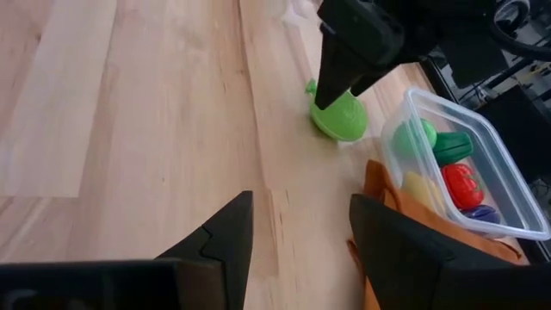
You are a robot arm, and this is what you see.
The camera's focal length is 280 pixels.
[request] In the camera image, if the gripper moves a little to the right, is it moving away from or toward the red tomato @ (461, 184)?
[reply] toward
[request] Which way should the camera pan to push the red tomato @ (461, 184) out of the frame as quickly as possible: left or right?
[reply] left
